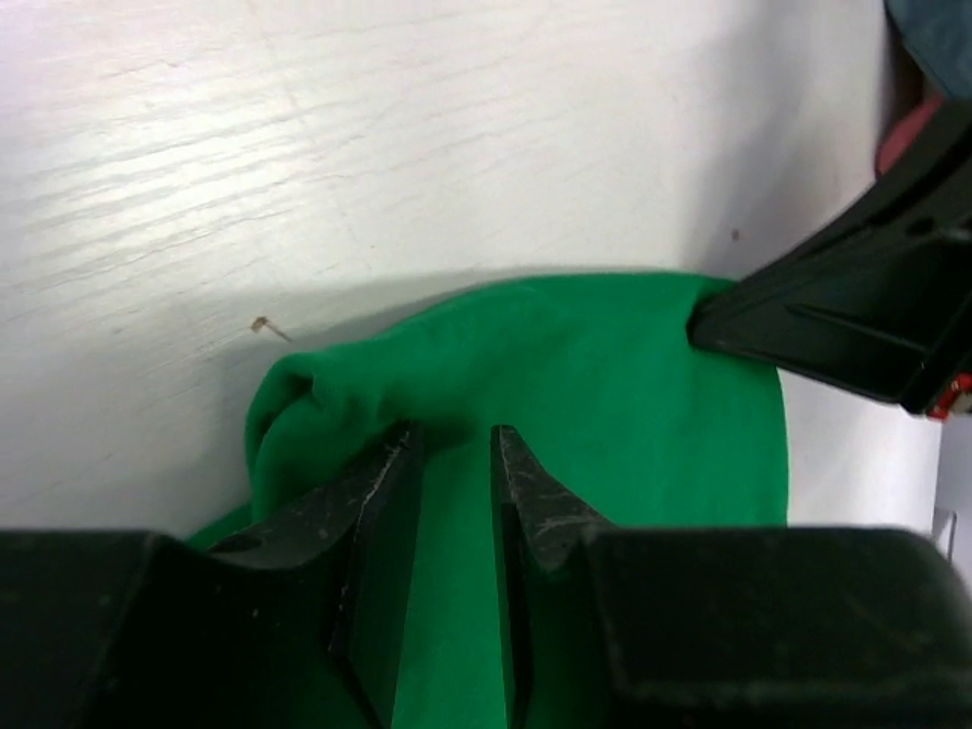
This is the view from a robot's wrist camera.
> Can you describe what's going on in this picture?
A piece of plain green fabric lies on a pale, wood-grained surface, with a fold along its left side. Two dark gripper fingers reach in from the bottom of the view, over the cloth. Another black tool, which looks like a second gripper, comes in from the right and touches the fabric's top right corner.
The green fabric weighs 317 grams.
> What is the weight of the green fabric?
317 grams
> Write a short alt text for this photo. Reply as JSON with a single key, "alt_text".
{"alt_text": "Black gripper fingers over a piece of green fabric on a pale surface, with another black gripper-like tool at the right."}
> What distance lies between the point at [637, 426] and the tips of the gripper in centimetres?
8.4
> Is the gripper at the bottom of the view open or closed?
Slightly open
